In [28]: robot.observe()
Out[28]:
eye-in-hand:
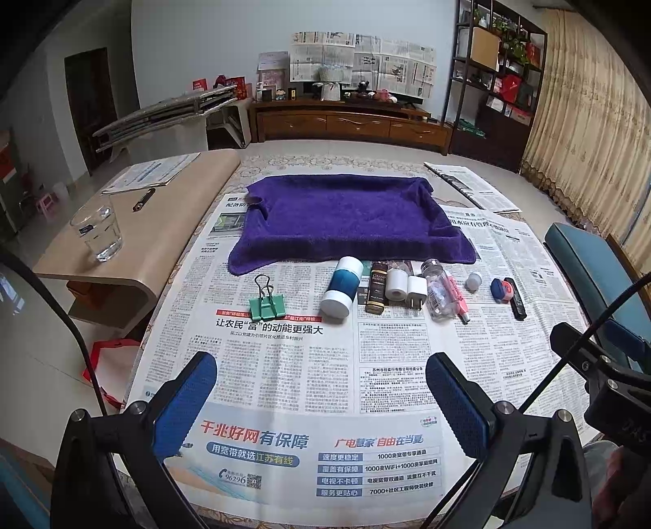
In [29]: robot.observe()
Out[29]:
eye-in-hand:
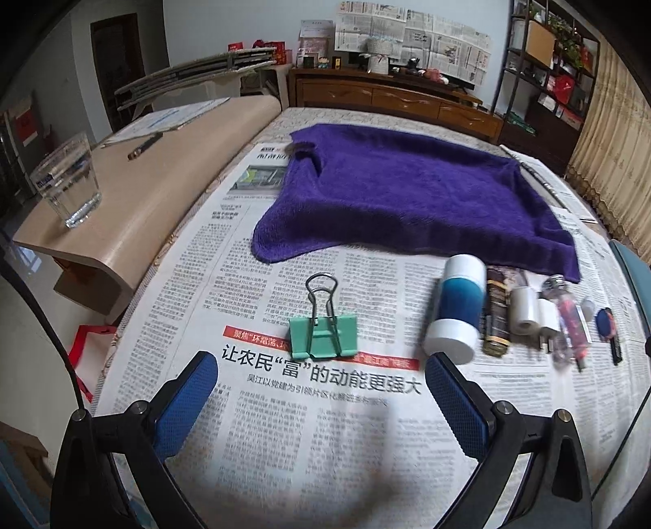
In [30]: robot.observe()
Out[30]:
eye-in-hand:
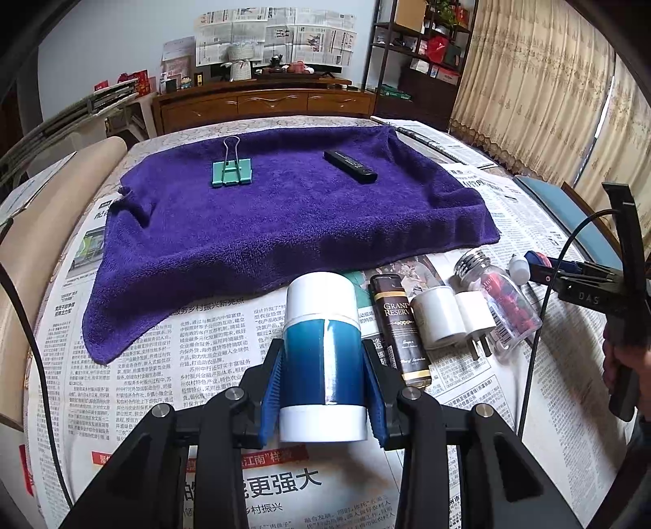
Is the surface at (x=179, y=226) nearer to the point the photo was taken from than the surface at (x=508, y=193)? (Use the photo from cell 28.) Yes.
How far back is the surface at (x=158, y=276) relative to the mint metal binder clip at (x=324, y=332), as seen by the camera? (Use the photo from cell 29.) Roughly 4.1cm farther from the camera.
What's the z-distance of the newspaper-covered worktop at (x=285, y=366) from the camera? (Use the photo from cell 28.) Roughly 25.5cm.
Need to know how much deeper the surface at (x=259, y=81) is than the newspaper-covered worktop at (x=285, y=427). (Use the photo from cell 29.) Something like 132.1cm.
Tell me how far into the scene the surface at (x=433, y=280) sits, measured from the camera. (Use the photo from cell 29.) The surface at (x=433, y=280) sits about 18.9cm away.
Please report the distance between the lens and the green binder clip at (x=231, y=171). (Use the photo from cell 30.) About 22.7cm.
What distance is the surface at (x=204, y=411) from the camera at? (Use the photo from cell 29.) 12.9cm.
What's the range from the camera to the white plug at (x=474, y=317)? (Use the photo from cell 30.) Its depth is about 13.3cm.
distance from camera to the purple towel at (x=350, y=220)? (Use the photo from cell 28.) Close to 42.2cm.
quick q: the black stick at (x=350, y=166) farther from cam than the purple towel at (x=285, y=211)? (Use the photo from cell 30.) Yes.
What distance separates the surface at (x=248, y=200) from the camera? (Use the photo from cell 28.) 47.5cm.
